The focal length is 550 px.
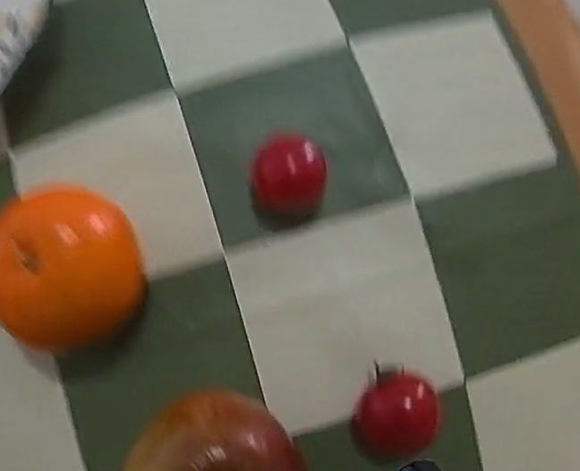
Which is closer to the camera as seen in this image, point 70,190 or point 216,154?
point 70,190

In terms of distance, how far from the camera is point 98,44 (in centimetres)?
24.0

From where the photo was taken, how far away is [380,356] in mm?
213

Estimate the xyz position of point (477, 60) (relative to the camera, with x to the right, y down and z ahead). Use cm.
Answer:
(8.9, -8.2, 23.8)

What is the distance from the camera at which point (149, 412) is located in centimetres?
20.8

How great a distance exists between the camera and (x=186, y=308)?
8.52 inches

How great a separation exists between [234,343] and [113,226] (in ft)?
0.220

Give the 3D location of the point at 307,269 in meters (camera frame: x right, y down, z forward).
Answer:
(0.007, 0.014, 0.220)

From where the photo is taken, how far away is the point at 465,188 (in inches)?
8.92

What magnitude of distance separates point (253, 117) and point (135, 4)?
0.085 meters

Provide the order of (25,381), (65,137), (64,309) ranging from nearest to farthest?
(64,309) < (25,381) < (65,137)

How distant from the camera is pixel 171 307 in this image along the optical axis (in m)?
0.217

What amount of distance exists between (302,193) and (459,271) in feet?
0.238

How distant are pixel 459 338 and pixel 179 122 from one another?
0.147 metres

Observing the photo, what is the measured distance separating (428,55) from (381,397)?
15.0 centimetres

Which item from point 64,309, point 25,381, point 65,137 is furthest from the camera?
point 65,137

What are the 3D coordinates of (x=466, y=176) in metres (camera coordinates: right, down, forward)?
(0.076, -0.026, 0.227)

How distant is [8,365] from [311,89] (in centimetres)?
17.8

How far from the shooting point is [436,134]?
0.231 m

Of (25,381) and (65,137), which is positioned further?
(65,137)

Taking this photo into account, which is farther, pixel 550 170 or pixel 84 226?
pixel 550 170

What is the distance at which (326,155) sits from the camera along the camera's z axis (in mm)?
229

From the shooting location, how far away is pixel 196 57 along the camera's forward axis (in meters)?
0.238
